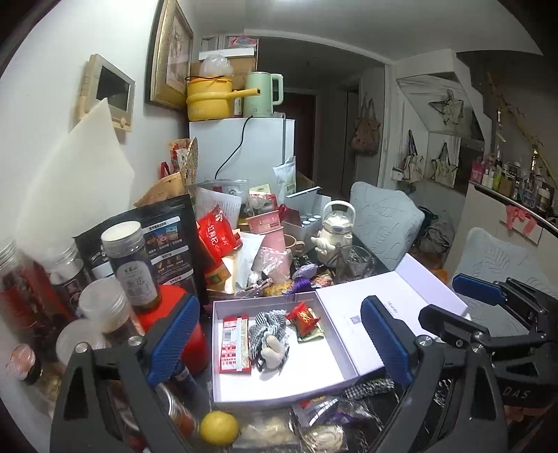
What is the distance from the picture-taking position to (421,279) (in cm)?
40.6

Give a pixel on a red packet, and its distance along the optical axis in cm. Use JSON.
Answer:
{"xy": [235, 345], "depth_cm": 36.5}

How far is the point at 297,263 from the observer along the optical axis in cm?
65.1

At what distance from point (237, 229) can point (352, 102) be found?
2.993 m

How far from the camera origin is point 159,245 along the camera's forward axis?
0.321m

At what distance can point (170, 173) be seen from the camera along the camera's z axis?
0.772 meters

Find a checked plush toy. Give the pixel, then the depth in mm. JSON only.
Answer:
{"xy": [269, 335], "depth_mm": 338}

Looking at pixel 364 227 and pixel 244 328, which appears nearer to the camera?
pixel 244 328

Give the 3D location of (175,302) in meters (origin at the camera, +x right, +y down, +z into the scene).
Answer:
(-0.149, 0.097, 0.277)

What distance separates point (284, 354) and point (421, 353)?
1.058ft

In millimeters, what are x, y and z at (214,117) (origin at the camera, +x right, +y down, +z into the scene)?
(-289, -541, 845)

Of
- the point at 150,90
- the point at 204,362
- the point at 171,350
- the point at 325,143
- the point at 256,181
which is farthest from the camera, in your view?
the point at 325,143

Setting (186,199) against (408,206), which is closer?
(186,199)

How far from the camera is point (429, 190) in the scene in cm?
192.5

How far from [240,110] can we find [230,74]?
0.890 feet

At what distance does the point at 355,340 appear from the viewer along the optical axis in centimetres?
32.1

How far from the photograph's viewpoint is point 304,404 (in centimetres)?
24.5

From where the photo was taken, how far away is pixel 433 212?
188.2 cm

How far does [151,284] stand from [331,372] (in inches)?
13.00
